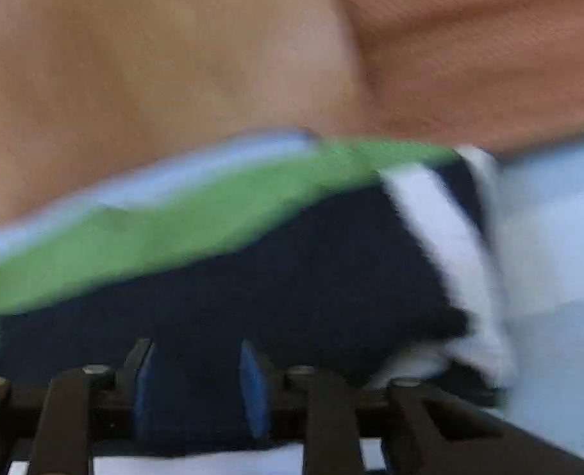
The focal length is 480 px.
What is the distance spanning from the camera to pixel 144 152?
32.8 centimetres

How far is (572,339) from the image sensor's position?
0.491 feet

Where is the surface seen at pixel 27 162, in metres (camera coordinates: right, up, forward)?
(-0.206, 0.061, 0.333)

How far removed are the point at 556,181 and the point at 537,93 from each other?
0.098 meters

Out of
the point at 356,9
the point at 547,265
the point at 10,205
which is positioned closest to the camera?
the point at 547,265

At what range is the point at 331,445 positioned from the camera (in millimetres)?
70

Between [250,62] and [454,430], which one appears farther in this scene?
[250,62]

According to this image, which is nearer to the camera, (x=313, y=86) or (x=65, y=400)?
(x=65, y=400)

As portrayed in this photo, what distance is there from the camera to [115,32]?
28.2 cm

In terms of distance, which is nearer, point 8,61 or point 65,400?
point 65,400

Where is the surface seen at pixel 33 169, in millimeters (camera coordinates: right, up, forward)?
(-202, 56, 336)

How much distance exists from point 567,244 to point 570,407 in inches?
3.09

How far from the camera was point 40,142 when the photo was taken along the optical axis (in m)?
0.324

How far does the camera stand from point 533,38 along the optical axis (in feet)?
0.863

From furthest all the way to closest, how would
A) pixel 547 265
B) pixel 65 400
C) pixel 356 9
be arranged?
pixel 356 9 > pixel 547 265 > pixel 65 400

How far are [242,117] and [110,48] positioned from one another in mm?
102

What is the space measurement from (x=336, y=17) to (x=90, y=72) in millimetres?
169

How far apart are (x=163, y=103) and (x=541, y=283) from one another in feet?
0.836

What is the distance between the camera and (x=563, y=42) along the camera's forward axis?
0.261m

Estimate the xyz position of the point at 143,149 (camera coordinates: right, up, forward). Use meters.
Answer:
(-0.105, 0.064, 0.328)

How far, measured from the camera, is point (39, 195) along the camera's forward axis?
349 millimetres

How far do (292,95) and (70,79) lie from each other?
0.155 meters

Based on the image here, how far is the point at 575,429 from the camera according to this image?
0.407 feet
